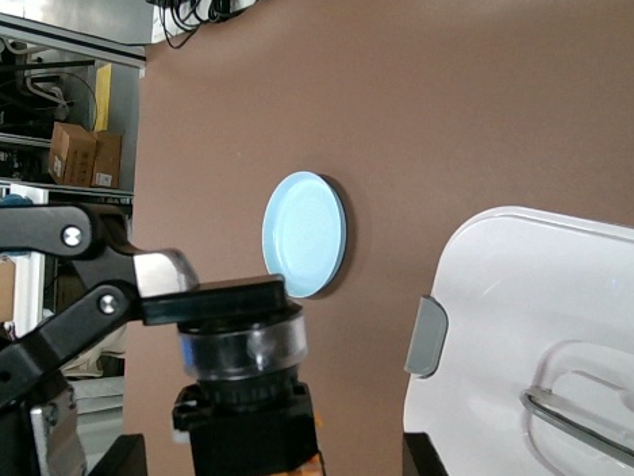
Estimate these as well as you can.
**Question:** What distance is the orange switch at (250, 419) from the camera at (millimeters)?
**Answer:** 128

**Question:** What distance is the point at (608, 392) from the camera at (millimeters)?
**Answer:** 327

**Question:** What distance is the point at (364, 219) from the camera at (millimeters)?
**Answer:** 708

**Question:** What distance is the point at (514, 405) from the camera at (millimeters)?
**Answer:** 372

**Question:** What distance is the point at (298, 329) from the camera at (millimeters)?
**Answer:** 134

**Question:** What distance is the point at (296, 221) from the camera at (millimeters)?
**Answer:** 803

